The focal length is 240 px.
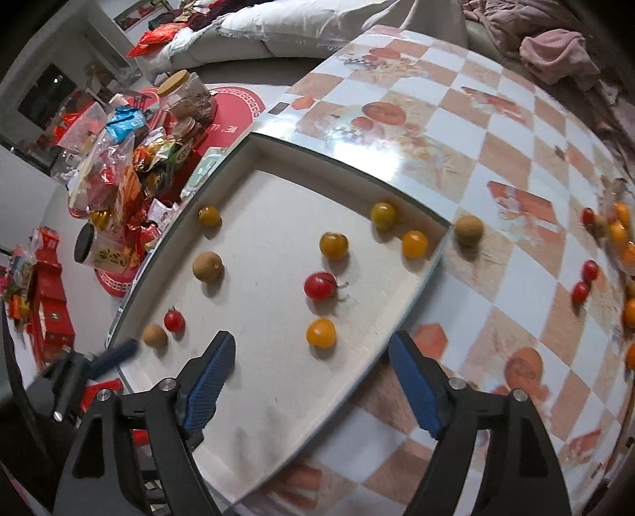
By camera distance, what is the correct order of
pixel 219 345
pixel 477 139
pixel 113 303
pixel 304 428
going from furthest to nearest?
pixel 113 303, pixel 477 139, pixel 304 428, pixel 219 345

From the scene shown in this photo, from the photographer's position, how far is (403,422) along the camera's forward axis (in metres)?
0.157

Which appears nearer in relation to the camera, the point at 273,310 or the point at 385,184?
the point at 385,184

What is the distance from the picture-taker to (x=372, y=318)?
0.180 meters

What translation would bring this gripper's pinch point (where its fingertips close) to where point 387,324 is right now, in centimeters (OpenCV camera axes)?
(5.6, 0.4, 4.7)

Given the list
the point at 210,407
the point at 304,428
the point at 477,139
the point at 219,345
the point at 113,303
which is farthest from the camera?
the point at 113,303

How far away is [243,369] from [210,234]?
13.5cm

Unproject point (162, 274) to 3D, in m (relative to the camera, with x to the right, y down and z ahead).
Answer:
(-0.158, 0.004, 0.225)

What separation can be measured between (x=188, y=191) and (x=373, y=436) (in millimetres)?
516

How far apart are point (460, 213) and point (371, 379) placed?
162 millimetres

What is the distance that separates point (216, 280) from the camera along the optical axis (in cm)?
21.6

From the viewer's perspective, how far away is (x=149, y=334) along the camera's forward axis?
0.641 ft

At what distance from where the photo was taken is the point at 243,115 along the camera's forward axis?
56.6 cm

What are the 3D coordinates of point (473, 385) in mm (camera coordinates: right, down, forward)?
(131, 92, 149)

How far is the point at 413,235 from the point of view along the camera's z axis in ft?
0.562

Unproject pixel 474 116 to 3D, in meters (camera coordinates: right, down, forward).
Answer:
(0.199, -0.189, 0.203)

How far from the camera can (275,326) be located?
0.193 metres

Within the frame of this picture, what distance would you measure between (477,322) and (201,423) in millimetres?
197

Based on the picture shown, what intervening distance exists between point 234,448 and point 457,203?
0.302 meters

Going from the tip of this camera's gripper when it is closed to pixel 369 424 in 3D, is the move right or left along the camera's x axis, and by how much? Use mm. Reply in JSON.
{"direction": "right", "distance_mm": 45}

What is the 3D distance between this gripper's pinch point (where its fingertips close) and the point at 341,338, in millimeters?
58

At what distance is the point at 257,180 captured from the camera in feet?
0.779

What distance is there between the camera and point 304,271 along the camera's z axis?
20.0 centimetres

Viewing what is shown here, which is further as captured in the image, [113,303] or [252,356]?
[113,303]

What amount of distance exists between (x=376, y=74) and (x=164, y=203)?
49.5 cm

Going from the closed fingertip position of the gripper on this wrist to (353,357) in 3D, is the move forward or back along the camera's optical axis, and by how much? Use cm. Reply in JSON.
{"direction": "forward", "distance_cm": 4.5}

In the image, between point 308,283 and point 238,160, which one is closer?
point 308,283
